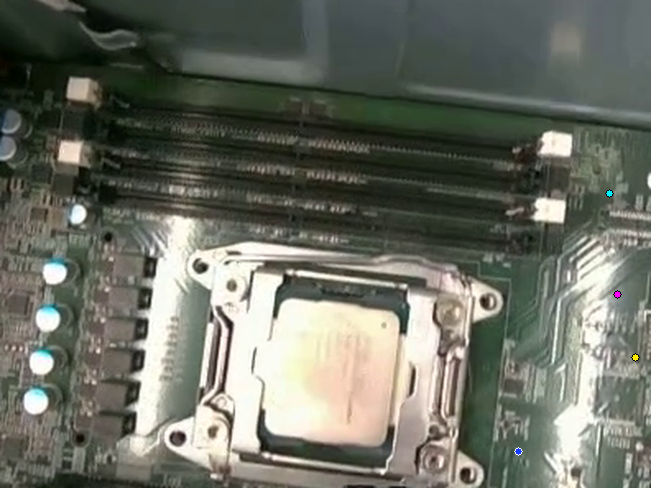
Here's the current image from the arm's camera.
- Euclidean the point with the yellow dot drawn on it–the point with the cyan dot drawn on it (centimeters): 5.4
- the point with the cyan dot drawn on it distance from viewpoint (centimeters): 21.2
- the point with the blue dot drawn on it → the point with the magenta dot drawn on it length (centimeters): 6.0
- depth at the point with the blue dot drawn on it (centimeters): 20.5
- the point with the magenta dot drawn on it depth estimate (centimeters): 20.9
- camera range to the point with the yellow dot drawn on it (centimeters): 20.7
